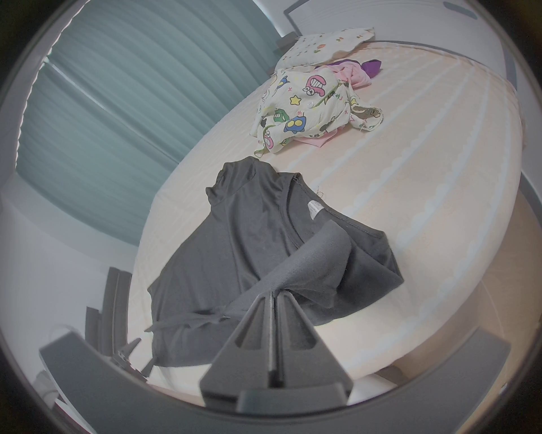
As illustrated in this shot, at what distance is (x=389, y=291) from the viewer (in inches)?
4.55

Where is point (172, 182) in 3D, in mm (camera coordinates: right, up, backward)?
(-690, 241, -899)

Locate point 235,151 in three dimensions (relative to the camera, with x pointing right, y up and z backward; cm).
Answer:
(-12.5, 23.3, -48.2)

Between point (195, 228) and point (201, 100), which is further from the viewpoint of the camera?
point (201, 100)

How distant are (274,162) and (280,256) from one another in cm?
21.7

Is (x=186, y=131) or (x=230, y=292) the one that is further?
(x=186, y=131)

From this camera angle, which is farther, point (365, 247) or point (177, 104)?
point (177, 104)

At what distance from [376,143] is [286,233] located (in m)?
0.219

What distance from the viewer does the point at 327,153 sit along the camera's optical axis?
9.94 inches

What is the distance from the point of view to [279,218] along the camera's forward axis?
0.773 feet

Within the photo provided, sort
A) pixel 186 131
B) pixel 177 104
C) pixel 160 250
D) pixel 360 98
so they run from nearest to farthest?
pixel 360 98, pixel 160 250, pixel 177 104, pixel 186 131

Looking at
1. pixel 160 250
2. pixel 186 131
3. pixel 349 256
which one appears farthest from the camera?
pixel 186 131

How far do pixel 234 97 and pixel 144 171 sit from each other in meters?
1.251

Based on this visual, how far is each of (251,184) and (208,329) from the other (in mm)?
304

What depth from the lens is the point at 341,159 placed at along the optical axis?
0.228m

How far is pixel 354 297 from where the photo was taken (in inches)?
5.06

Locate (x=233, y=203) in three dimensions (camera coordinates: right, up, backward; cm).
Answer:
(-8.5, 3.0, -32.2)

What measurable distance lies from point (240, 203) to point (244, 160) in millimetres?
132

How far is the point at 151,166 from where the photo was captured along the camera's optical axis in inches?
50.56

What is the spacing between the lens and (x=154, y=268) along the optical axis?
0.466m

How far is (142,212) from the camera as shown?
158.6 centimetres

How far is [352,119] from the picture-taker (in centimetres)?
21.8

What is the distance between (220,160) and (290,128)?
1.189 ft
